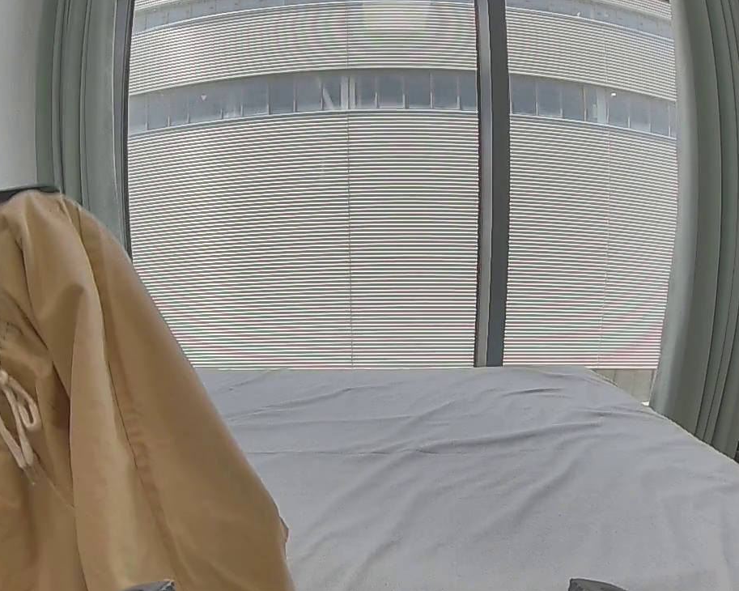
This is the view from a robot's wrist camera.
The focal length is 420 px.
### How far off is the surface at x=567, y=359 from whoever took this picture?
About 150 centimeters

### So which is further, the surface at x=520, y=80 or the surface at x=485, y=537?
The surface at x=520, y=80

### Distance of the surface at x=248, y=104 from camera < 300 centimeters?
Yep

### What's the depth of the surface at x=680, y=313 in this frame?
About 135 centimeters

